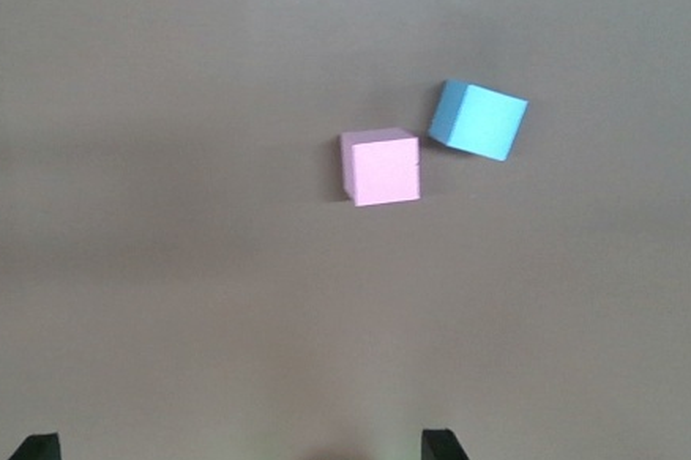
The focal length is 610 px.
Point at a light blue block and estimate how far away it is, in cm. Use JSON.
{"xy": [477, 118], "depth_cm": 57.0}
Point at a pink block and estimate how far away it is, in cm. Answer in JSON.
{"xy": [379, 158], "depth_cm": 57.0}
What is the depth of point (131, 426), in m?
0.703
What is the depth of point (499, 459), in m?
0.761
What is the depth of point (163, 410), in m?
0.700
